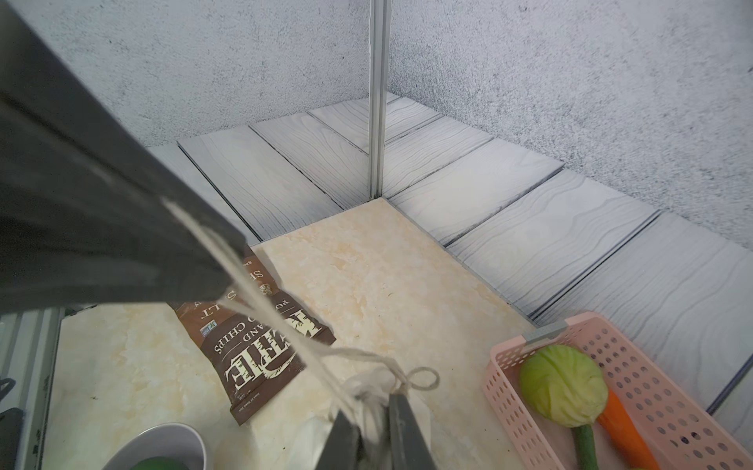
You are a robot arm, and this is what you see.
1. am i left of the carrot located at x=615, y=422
Yes
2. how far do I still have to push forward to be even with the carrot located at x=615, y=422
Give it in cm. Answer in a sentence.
Counting only the direction the gripper points, the carrot located at x=615, y=422 is ahead of the jaw tips by 15.2cm.
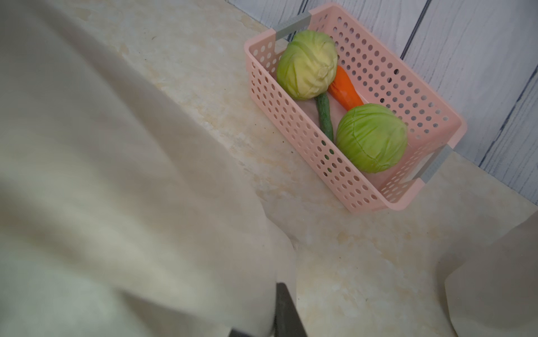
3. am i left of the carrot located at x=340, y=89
Yes
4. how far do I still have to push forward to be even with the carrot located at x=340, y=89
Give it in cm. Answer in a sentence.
Counting only the direction the gripper points, the carrot located at x=340, y=89 is ahead of the jaw tips by 30.3cm.
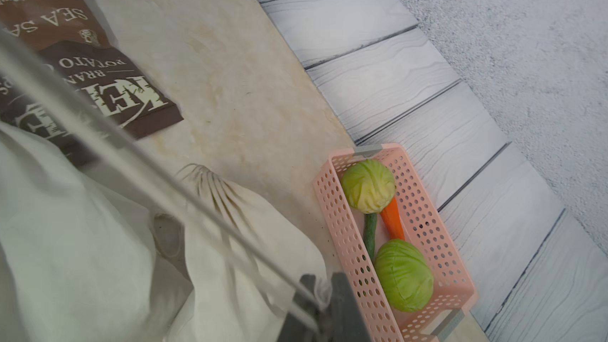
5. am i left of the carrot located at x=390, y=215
Yes
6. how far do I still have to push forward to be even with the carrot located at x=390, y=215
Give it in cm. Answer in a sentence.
Counting only the direction the gripper points, the carrot located at x=390, y=215 is ahead of the jaw tips by 29.3cm.
